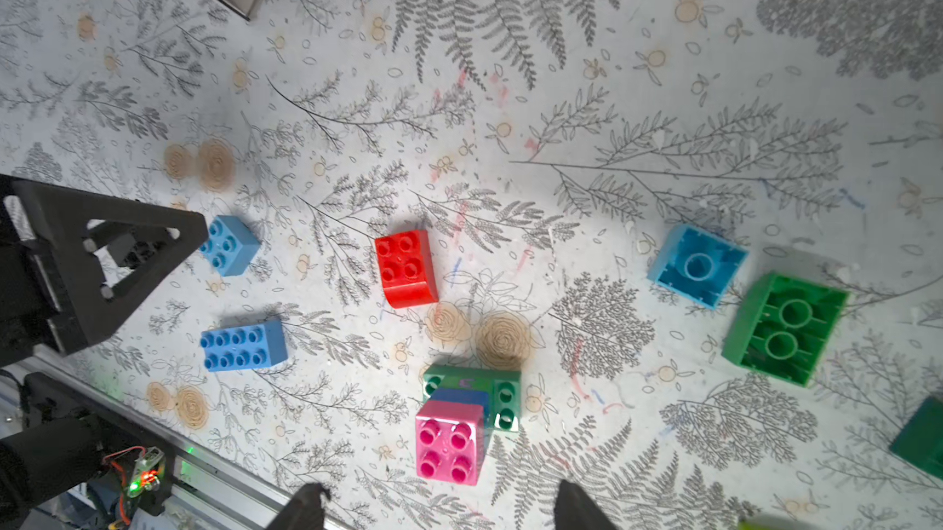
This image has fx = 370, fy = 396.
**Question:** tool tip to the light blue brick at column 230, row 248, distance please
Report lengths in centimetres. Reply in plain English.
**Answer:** Around 25.1 centimeters to the light blue brick at column 230, row 248.

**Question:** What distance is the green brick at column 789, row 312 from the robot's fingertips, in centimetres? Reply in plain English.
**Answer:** Roughly 20.2 centimeters.

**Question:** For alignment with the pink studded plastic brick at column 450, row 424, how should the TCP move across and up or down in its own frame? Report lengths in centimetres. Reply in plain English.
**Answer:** The sideways and vertical offset from the gripper's axis to the pink studded plastic brick at column 450, row 424 is 0.4 centimeters right and 4.7 centimeters down.

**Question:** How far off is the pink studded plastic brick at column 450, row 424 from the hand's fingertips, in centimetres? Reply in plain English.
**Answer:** Roughly 8.7 centimeters.

